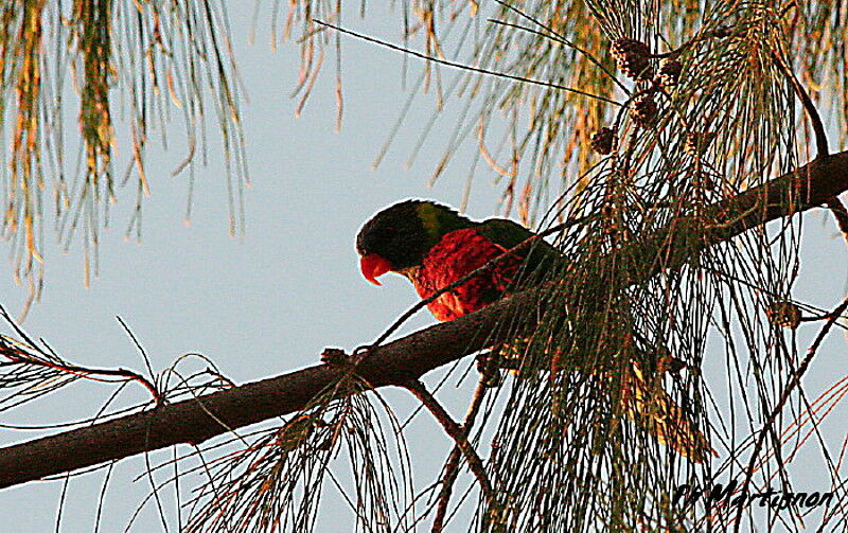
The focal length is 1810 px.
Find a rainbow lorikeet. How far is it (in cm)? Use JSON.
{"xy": [471, 248], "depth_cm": 113.3}
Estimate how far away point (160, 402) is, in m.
0.80
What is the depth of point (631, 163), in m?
0.73
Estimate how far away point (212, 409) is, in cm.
78.9
